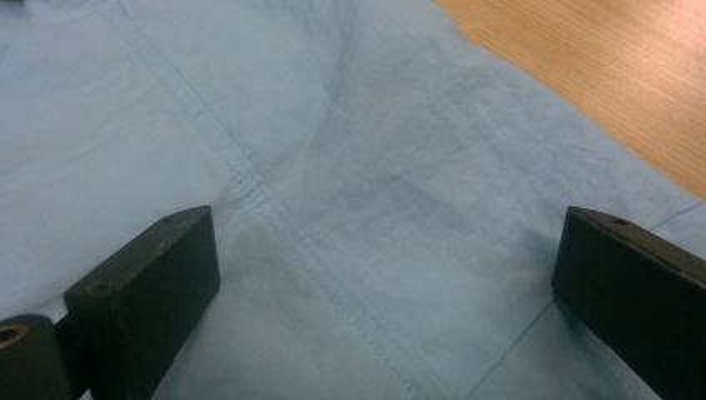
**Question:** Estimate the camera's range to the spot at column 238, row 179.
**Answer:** Approximately 100 millimeters

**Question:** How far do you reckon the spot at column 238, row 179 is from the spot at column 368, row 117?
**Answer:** Approximately 41 millimeters

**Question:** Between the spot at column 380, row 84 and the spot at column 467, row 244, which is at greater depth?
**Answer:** The spot at column 380, row 84

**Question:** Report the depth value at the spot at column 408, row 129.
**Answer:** Approximately 104 millimeters

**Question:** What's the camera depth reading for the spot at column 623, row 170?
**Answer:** Approximately 99 millimeters

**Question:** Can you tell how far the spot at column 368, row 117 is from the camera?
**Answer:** Approximately 107 millimeters

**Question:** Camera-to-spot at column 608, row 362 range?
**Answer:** Approximately 80 millimeters

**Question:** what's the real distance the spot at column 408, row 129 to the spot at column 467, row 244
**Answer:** Approximately 36 millimeters

